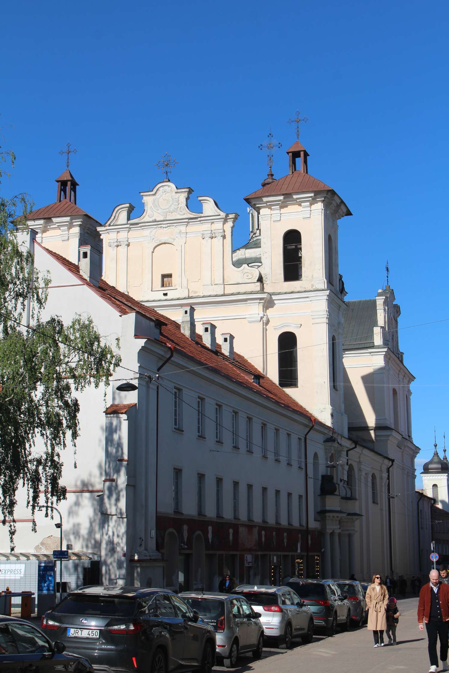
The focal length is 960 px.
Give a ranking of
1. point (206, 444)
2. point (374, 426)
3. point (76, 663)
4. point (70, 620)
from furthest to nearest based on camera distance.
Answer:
point (374, 426) → point (206, 444) → point (70, 620) → point (76, 663)

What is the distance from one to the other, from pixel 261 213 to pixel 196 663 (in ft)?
126

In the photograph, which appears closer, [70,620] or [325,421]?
[70,620]

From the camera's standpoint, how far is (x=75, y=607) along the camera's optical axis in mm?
14789

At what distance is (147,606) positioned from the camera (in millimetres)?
14875

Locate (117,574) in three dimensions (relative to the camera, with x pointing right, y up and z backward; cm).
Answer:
(-289, -643, -2584)

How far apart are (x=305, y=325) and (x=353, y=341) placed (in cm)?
2083

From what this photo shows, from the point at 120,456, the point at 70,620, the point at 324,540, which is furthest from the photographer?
the point at 324,540

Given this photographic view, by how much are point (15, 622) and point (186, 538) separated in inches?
740

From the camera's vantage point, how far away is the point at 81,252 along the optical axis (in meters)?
31.8

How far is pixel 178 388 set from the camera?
30547mm

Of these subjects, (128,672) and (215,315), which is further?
(215,315)

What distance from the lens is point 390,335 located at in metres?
73.5

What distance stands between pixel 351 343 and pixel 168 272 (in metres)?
23.9

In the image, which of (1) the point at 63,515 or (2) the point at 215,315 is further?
(2) the point at 215,315

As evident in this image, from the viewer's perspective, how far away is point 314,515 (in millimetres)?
46281

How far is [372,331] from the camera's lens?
7131 cm

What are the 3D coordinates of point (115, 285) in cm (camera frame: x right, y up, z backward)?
(-579, 274, -5109)

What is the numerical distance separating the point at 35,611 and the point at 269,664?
273 inches

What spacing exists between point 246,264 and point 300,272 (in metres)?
2.98

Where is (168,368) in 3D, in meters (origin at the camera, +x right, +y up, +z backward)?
(-1.73, -0.98, -29.59)

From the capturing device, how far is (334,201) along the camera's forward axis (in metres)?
52.5

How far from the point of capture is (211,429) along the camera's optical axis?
3344cm
